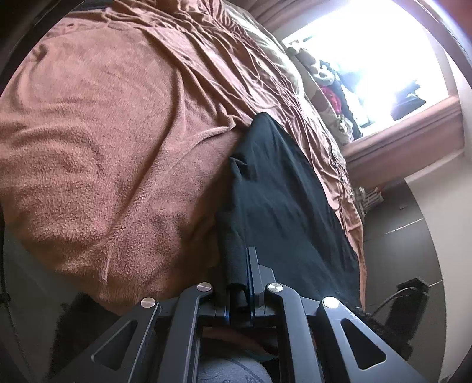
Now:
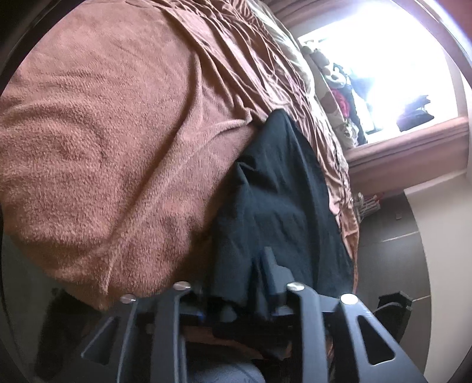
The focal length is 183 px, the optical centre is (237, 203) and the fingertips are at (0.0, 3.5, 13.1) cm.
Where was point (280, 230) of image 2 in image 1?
[275, 227]
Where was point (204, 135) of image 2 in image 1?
[187, 144]
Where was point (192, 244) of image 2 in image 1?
[181, 239]
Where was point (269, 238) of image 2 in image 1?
[263, 234]
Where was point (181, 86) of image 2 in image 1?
[165, 102]
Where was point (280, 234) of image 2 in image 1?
[276, 230]
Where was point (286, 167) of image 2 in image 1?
[274, 166]
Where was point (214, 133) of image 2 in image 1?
[198, 141]
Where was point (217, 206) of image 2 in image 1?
[204, 205]
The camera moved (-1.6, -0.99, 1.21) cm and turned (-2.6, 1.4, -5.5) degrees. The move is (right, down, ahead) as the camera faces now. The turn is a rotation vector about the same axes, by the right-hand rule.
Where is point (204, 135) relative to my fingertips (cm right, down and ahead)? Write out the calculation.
Match in image 1: (187, 144)
Lens distortion: too large to triangulate
Depth ≈ 13.1 cm
Right of the camera ≈ -2.5 cm
Down from the camera ≈ -5.2 cm
Offset = (right, down, depth) − fingertips = (-2.5, -5.2, 13.1) − (0.0, 3.5, 13.1) = (-2.5, -8.7, 0.0) cm
Between the fingers? no
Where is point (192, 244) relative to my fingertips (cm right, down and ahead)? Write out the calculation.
Match in image 1: (181, 239)
Lens distortion: small
With the camera's turn undone = (181, 239) rotated by (2.6, -1.4, 5.5) degrees = (174, 225)
Disparity in y = 225 − 244 = -19 px
Pixels from centre = 225 − 203 = 22 px
Depth = (focal length × move down − pixels from centre × move ahead) / disparity = (183 × (-0.99) − 22 × 1.21) / (-19) = (-181.17 − 26.62) / (-19) = -207.79 / (-19) = 10.9 cm
Right of the camera ≈ -2.8 cm
Down from the camera ≈ 2.6 cm
Offset = (right, down, depth) − fingertips = (-2.8, 2.6, 10.9) − (0.0, 3.5, 13.1) = (-2.8, -0.9, -2.2) cm
Between the fingers? maybe
